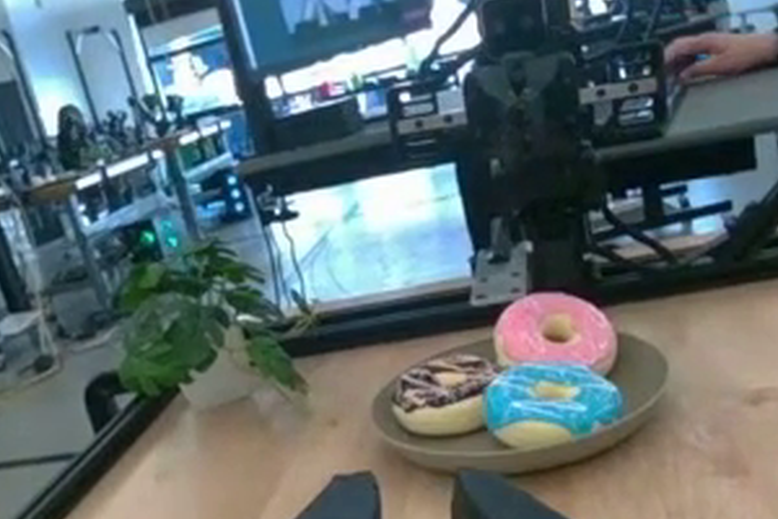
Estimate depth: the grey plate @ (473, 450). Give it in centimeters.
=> Roughly 52.1 cm from the viewpoint.
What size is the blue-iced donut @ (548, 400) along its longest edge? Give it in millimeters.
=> Somewhere around 80 mm.
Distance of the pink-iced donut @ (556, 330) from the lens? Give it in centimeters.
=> Roughly 57.8 cm from the viewpoint.
